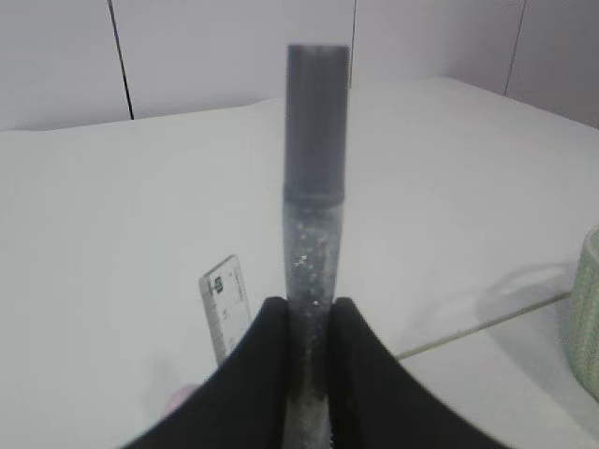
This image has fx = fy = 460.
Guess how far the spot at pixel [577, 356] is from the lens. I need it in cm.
28.5 cm
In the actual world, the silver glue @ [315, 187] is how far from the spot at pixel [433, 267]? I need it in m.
0.322 m
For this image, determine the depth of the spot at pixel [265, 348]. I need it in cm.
9.0 cm
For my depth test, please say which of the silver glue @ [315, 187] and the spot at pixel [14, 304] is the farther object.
the spot at pixel [14, 304]
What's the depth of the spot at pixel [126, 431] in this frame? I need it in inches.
10.3 in
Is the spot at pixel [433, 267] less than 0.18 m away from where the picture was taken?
no
